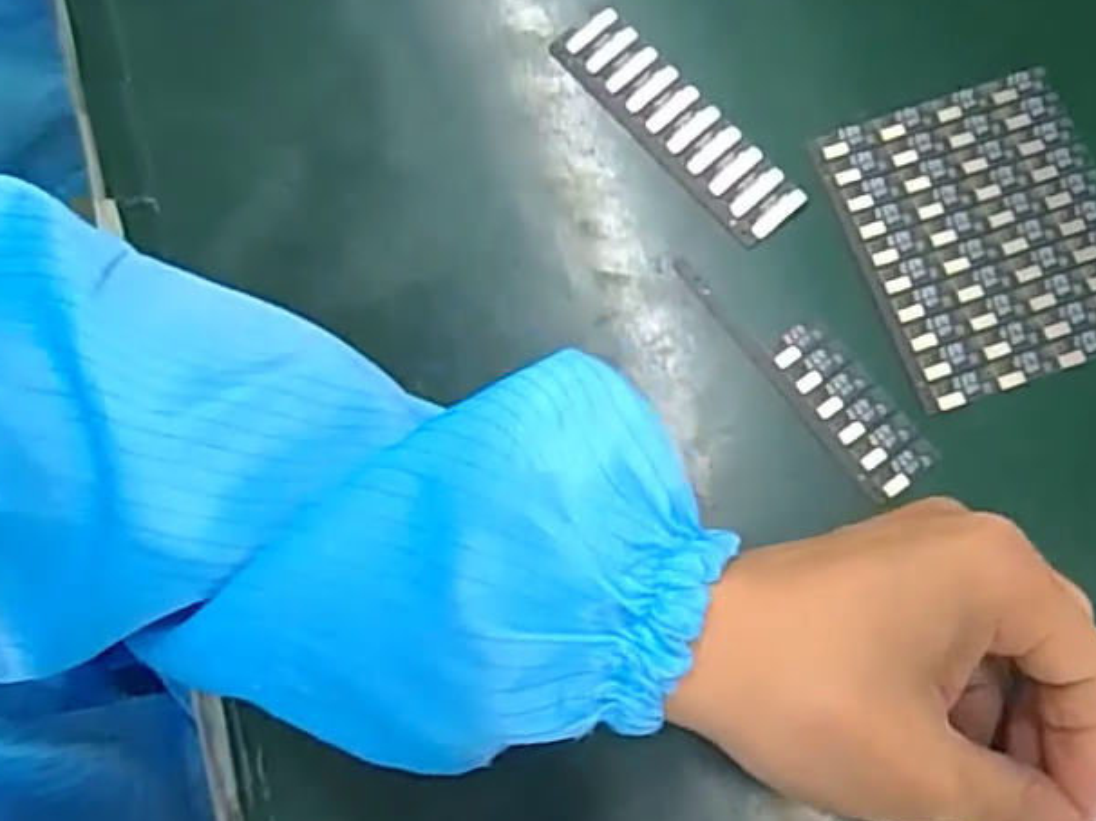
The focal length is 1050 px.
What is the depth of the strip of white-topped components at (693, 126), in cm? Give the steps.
Opposite edges: (574, 25), (780, 229)
Physical size ≈ 9.3 cm
Size in pixels = sqrt((780 - 574)^2 + (229 - 25)^2) = 290 px
Distance = focal length * physical size / size in pixels = 1050 * 9.3 / 290 = 33.7 cm
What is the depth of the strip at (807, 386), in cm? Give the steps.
Opposite edges: (679, 258), (896, 499)
Physical size ≈ 9.8 cm
Size in pixels = sqrt((896 - 679)^2 + (499 - 258)^2) = 324 px
Distance = focal length * physical size / size in pixels = 1050 * 9.8 / 324 = 31.8 cm
